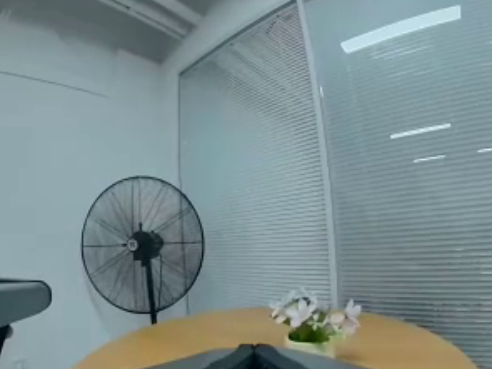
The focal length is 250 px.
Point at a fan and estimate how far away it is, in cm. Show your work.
Location: (144, 242)
Opposite edges: (96, 290), (187, 199)
Size in pixels = √((187 - 96)² + (290 - 199)²) = 129 px
True size ≈ 70.6 cm
Depth = focal length × true size / size in pixels = 250 × 70.6 / 129 = 136.8 cm
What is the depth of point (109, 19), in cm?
157.7
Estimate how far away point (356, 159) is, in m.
1.02
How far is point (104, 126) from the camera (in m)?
1.54
